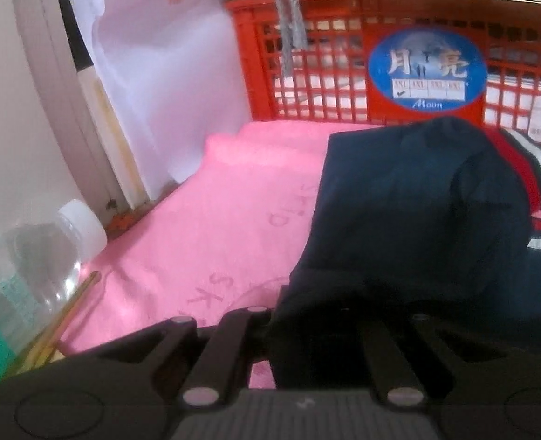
Prompt: How far into the scene is point (321, 152), counting from the camera?
A. 10.8 inches B. 7.4 inches
Response: A

Prompt: Is point (51, 289) nearer to the point the photo was taken from than point (208, 148)?
A. No B. Yes
Response: B

Prompt: Give the 3D distance separating point (539, 93) and point (236, 145).
A. 16.0 inches B. 10.4 inches
Response: B

Prompt: So which is further, point (536, 78) or point (236, 145)?
A. point (236, 145) B. point (536, 78)
Response: A

Prompt: What's the distance from my viewpoint to point (457, 87)?
A. 4.6 inches B. 9.5 inches C. 2.3 inches D. 1.1 inches
Response: B

Prompt: Determine the distance from point (536, 78) to point (51, 289).
A. 14.5 inches B. 8.4 inches
Response: A

Prompt: From point (457, 87), how far is point (208, 148)?
A. 17.8 inches B. 8.8 inches
Response: B

Prompt: If I'm looking through this camera, how far away is point (539, 93)?
A. 2.6 inches B. 4.5 inches C. 7.9 inches
Response: C

